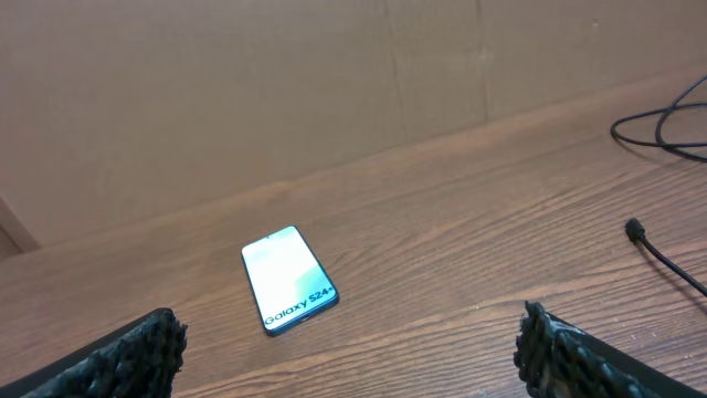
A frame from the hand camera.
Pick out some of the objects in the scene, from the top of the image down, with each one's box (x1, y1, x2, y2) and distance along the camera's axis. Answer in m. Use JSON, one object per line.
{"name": "black cable", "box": [610, 75, 707, 163], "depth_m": 0.505}
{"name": "black cable", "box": [625, 218, 707, 297], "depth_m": 0.320}
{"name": "white smartphone", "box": [242, 226, 339, 336], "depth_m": 0.367}

